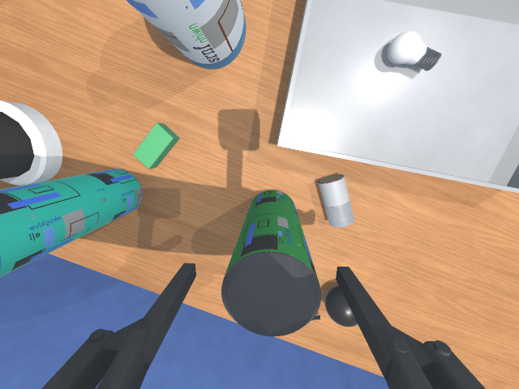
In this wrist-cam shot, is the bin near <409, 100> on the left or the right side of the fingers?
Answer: Right
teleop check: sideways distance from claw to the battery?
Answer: Right 2.8 in
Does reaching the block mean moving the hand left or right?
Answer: Left
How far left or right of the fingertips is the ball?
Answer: Right 3.2 in
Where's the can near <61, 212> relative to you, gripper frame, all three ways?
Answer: Left 5.9 in, up 1.1 in, forward 0.9 in
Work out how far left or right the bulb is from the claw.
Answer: Right 4.6 in
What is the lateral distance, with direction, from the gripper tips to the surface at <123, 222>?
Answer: Left 7.0 in
